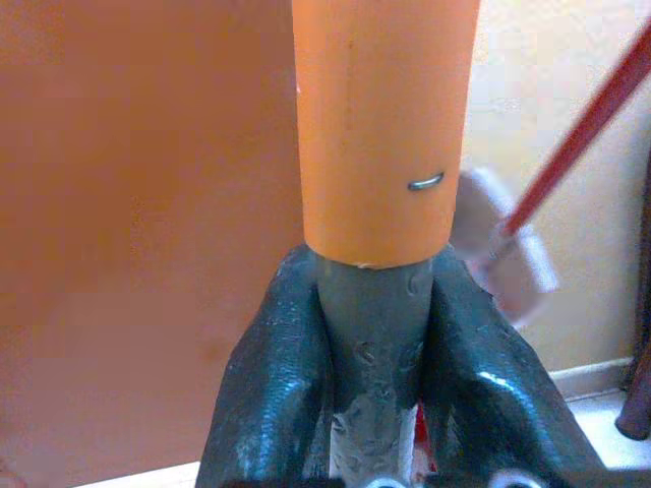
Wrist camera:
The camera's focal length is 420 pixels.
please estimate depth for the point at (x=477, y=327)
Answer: About 6.4 centimeters
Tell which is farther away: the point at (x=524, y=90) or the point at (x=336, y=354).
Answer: The point at (x=524, y=90)
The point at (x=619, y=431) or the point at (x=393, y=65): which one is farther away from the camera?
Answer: The point at (x=619, y=431)
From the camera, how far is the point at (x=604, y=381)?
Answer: About 88.9 centimeters
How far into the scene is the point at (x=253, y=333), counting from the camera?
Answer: About 6.6 centimeters
